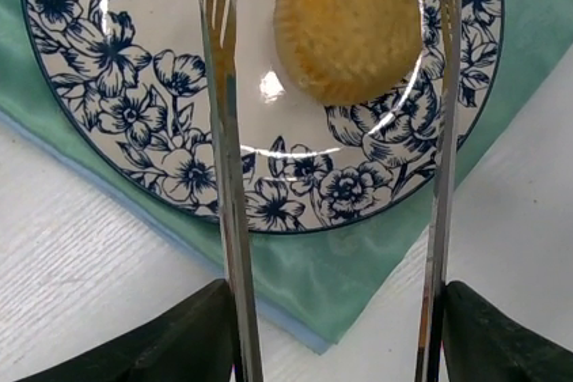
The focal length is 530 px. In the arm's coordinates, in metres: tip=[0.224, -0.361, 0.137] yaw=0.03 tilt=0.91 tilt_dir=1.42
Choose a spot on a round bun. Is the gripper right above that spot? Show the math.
Round bun: at (346, 19)
Going straight down, the gripper lands at: (296, 262)
Error right in the picture ≈ 0.016 m
Error up in the picture ≈ 0.103 m
Picture right, in the arm's axes = (cos(yaw), sin(yaw)) = (cos(0.03), sin(0.03)) = (1.000, 0.030)
Picture up, in the arm's axes = (-sin(yaw), cos(yaw)) = (-0.030, 1.000)
Move = error right × picture right + error up × picture up = 0.016 × (1.000, 0.030) + 0.103 × (-0.030, 1.000) = (0.013, 0.103) m
New position = tip + move = (0.224, -0.361) + (0.013, 0.103) = (0.237, -0.258) m
Distance to move = √(0.013² + 0.103²) = 0.104 m
Lined up (within 0.02 m)? 0.104 ≥ 0.02, so no
